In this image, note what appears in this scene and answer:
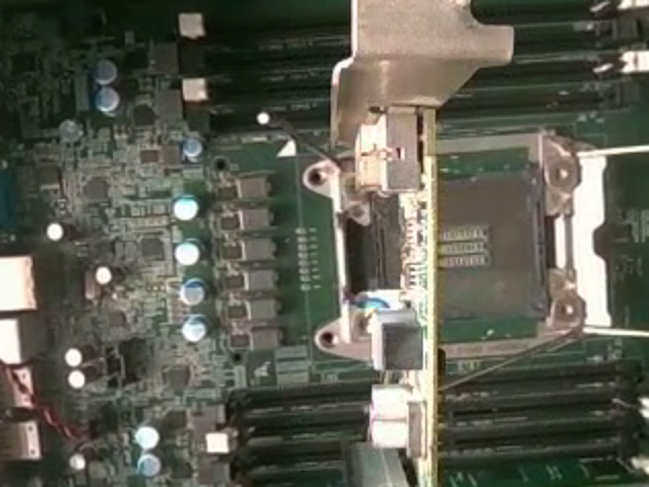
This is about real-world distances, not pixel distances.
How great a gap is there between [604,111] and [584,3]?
1.46 inches

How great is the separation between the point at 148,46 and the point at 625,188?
17.0 centimetres

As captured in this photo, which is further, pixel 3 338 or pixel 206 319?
pixel 206 319

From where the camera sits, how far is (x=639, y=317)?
0.921 ft

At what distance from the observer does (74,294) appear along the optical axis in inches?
11.06

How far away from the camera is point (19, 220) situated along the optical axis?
0.28m

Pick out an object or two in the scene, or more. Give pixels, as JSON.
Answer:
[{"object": "gpu", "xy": [417, 296]}]

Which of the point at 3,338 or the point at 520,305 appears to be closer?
the point at 3,338

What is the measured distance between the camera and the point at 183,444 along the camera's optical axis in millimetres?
284

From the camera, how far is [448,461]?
0.914ft

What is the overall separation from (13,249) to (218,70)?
93mm

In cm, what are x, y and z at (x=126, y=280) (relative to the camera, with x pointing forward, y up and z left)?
(28.1, -1.3, 6.8)

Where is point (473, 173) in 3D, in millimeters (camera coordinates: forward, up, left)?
(279, 24, -51)

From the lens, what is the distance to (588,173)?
268mm

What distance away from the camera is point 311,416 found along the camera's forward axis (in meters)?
0.28

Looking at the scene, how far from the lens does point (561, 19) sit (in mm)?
274

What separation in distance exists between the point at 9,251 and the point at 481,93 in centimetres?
17.0
